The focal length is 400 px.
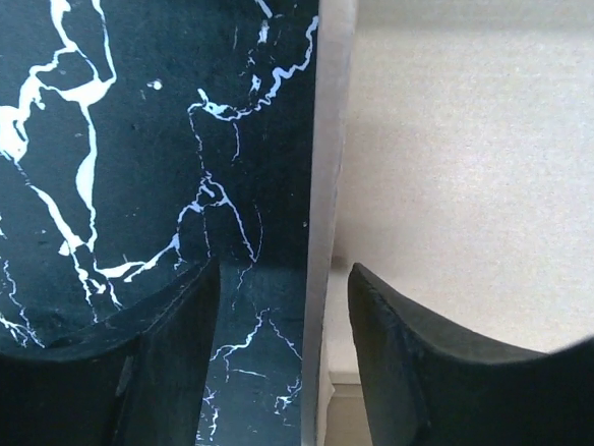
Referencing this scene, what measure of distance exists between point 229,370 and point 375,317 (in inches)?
4.71

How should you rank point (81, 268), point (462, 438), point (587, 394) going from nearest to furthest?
point (587, 394) < point (462, 438) < point (81, 268)

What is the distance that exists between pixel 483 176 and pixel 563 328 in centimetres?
8.7

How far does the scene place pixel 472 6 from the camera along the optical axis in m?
0.11

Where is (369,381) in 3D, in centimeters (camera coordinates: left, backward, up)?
(-2.0, -11.1, -4.4)

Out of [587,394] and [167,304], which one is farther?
[167,304]

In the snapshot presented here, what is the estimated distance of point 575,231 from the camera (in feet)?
0.48

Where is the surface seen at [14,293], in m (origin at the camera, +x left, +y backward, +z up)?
(0.129, -0.177, -0.032)

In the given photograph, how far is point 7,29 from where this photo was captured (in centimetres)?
11.8

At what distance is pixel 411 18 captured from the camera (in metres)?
0.11

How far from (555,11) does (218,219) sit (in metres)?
0.12

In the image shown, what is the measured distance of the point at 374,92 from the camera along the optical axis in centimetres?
12.3

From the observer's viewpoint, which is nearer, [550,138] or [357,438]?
[550,138]

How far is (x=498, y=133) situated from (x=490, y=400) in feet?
0.34

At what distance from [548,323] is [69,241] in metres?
0.20

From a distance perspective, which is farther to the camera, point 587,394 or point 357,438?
point 357,438

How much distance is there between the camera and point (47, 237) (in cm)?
15.9

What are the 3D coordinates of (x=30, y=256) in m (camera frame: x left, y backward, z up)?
(0.113, -0.165, -0.014)

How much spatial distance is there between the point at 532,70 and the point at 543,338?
0.387 ft

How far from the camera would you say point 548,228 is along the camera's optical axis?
5.77 inches

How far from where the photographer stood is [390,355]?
0.09 meters

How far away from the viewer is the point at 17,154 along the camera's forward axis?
140 millimetres

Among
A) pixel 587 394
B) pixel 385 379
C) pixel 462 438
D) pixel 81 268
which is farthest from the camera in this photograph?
pixel 81 268
